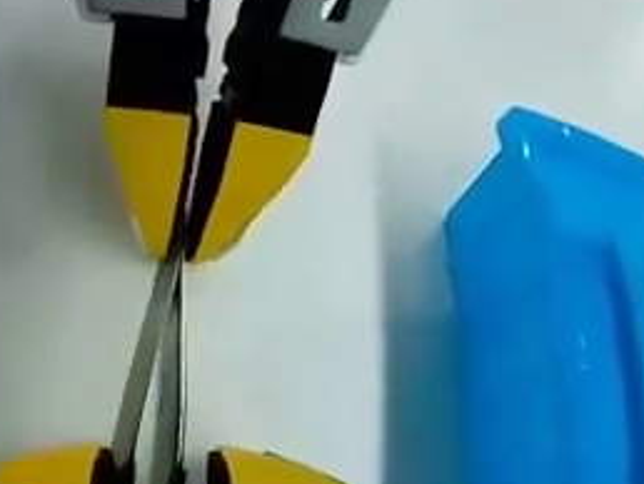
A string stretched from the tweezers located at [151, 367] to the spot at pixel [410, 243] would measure 9.9 cm.
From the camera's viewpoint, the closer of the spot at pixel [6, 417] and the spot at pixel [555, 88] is the spot at pixel [6, 417].
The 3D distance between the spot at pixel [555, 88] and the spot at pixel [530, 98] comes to 3.6 cm.
